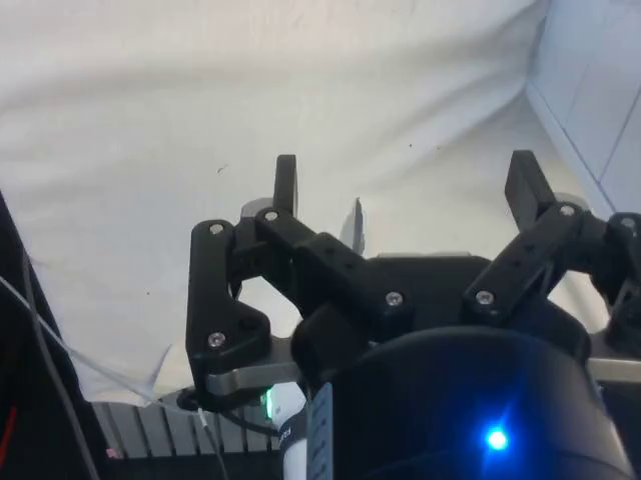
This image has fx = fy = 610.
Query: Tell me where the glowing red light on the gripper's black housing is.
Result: The glowing light on the black housing is blue, not red, and it is near the bottom right of the picture.
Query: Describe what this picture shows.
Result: A black two-fingered robot gripper is held open over a wrinkled white cloth, with cables and a slatted grey surface at the lower left.
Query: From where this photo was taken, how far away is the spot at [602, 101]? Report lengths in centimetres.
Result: Estimated at 45.0 centimeters.
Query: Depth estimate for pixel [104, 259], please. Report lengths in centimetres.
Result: Roughly 71.2 centimeters.
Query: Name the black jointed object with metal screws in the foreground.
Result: a robot gripper
